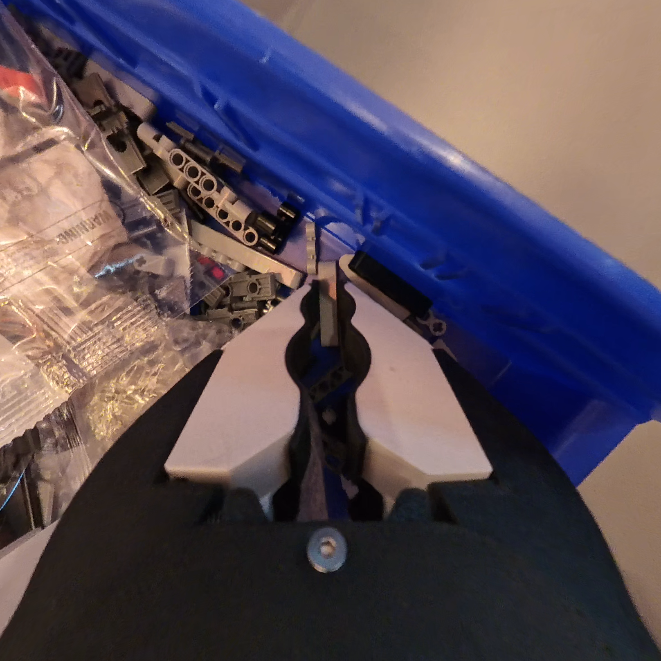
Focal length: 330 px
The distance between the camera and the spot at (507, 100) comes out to 13.5 cm.
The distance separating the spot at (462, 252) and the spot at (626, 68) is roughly 13.7 cm.
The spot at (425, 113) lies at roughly 13.9 cm from the camera.
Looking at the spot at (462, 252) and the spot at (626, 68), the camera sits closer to the spot at (462, 252).
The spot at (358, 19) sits 13.6 cm from the camera.
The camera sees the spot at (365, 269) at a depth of 13.7 cm.
